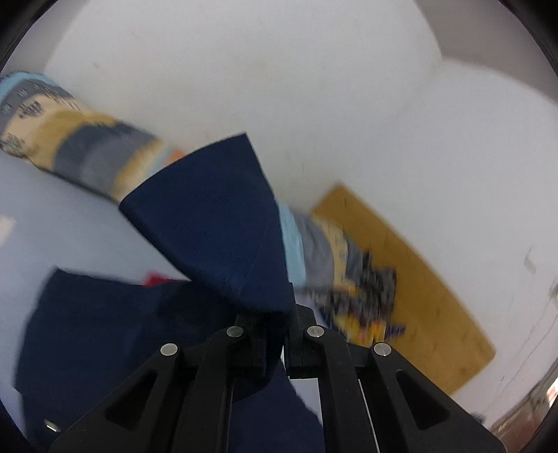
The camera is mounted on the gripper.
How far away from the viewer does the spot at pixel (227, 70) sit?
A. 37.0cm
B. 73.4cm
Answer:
B. 73.4cm
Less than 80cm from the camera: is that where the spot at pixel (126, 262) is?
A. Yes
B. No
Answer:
A. Yes
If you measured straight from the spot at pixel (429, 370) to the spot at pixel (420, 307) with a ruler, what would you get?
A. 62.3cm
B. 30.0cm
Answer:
B. 30.0cm
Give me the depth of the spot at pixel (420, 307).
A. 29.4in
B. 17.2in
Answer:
A. 29.4in
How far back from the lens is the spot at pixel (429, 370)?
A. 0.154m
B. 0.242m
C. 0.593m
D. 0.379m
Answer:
C. 0.593m
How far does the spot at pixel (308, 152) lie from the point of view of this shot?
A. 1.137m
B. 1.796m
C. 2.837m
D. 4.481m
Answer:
A. 1.137m
